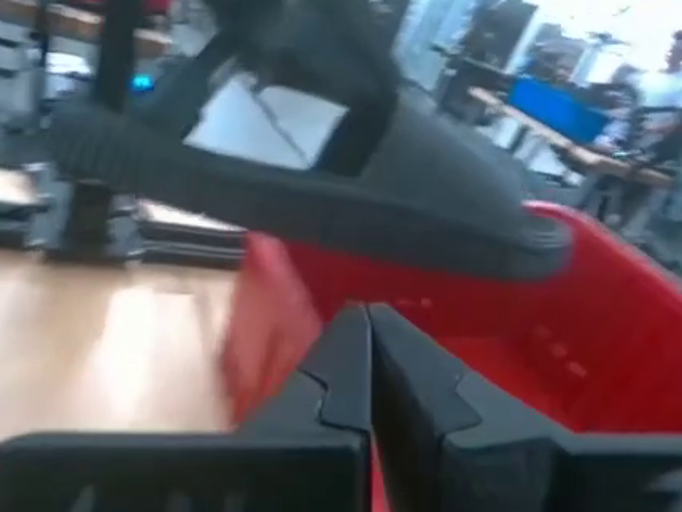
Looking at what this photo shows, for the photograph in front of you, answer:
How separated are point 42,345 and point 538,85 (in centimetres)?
356.3

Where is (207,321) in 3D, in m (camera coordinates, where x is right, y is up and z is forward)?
(-0.154, -0.075, 0.586)

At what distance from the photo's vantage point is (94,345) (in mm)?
493

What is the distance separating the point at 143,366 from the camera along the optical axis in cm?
49.5

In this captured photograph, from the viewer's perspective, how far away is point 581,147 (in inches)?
126.38

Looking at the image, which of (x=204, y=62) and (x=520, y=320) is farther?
(x=520, y=320)

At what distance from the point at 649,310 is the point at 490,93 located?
3549mm

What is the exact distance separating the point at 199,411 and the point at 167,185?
318mm

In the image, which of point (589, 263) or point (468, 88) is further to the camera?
point (468, 88)

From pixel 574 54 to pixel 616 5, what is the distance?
0.570 m

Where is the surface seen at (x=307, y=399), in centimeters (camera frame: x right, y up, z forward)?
(-0.4, -1.8, 6.6)

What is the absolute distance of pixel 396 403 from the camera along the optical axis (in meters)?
0.077

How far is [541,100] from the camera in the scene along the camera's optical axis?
3435 mm

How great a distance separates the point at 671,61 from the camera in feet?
13.176

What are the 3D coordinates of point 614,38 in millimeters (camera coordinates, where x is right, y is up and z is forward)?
(2131, 1699, 4129)

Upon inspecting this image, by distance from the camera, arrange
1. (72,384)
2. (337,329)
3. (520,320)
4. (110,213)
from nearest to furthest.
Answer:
1. (337,329)
2. (72,384)
3. (110,213)
4. (520,320)

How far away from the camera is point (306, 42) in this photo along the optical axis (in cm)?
22.8

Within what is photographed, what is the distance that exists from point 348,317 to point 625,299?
57.8 cm

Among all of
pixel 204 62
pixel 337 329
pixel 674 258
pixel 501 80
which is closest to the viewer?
pixel 337 329

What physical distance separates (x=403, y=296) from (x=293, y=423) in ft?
1.883

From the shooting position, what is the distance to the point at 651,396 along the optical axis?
555 mm

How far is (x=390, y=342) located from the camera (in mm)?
88

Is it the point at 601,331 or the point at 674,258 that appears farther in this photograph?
the point at 674,258
